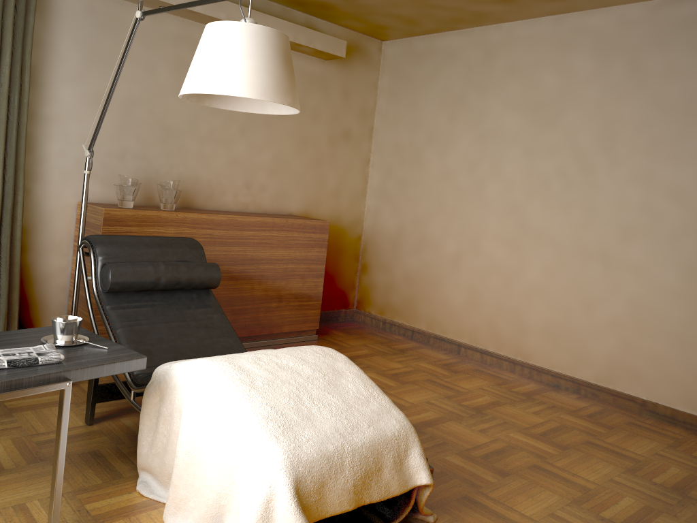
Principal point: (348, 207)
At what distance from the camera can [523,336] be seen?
4.13 m

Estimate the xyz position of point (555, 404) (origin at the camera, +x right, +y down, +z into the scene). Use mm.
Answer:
(1231, 1172, 3582)

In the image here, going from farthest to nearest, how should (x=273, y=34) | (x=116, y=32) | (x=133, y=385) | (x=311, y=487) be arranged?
(x=116, y=32), (x=133, y=385), (x=273, y=34), (x=311, y=487)

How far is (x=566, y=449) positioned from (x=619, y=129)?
195 cm

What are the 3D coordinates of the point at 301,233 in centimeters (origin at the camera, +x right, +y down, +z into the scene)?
(-33, 19, 430)

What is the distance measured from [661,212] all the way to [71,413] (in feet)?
10.9

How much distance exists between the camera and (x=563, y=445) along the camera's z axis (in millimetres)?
2961

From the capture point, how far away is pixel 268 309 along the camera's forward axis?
416 centimetres

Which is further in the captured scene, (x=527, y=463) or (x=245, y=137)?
(x=245, y=137)

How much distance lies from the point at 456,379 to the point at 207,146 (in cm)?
231

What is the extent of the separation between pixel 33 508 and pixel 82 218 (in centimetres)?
143

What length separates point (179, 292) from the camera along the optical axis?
293cm

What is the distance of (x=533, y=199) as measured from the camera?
163 inches

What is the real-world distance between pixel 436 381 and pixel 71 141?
105 inches

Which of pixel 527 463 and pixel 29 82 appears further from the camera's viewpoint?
pixel 29 82

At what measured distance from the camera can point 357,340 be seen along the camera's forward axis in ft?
15.1

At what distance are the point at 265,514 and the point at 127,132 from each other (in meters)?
2.81

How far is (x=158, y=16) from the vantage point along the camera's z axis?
390 cm

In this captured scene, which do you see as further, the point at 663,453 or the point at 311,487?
the point at 663,453

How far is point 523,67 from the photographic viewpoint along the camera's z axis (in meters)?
4.26

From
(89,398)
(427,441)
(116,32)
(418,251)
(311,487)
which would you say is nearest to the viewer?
(311,487)

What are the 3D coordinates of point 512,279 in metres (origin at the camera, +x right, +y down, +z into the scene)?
(1.15, 0.51, 4.23)

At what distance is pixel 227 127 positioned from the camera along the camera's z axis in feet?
14.2
